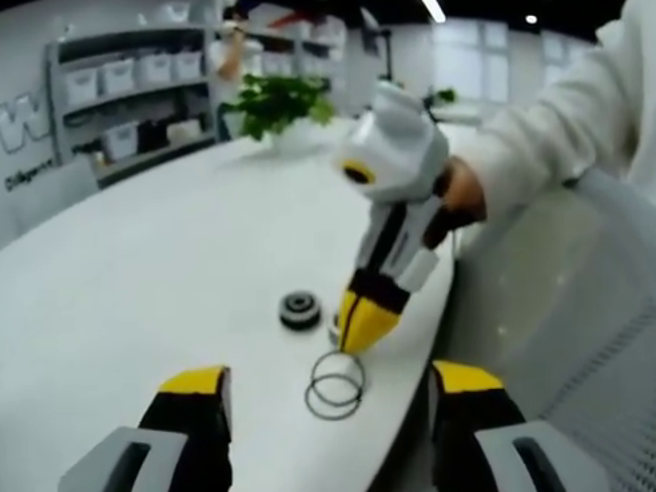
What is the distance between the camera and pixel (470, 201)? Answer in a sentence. It's 207 millimetres away.
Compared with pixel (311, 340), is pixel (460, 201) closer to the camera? Yes.
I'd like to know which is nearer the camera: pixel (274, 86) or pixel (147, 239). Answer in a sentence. That's pixel (147, 239).
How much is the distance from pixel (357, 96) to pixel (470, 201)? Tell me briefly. About 5413 millimetres apart.
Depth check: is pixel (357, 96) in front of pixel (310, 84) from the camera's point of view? No.
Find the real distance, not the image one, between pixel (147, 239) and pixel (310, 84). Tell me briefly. Estimated: 685 millimetres.
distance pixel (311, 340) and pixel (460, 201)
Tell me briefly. About 182 millimetres.
